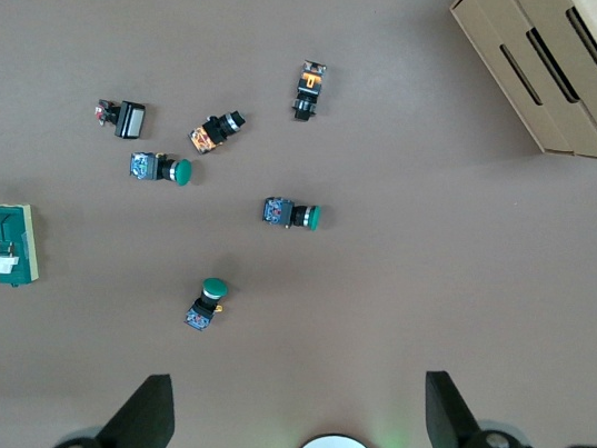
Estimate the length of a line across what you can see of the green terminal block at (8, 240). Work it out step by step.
Real size ≈ 12.2 cm
Opposite edges: (4, 205), (14, 285)
Size in the image = √((14 - 4)² + (285 - 205)²) = 81 px
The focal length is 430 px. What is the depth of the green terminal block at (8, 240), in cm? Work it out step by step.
Distance = focal length × real size / size in the image = 430 × 12.2 / 81 = 64.8 cm
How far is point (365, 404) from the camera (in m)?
0.711
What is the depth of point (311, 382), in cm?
70.5
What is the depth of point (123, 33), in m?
0.594
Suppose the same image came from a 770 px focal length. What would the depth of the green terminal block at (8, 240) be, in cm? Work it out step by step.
Distance = focal length × real size / size in the image = 770 × 12.2 / 81 = 116.0 cm
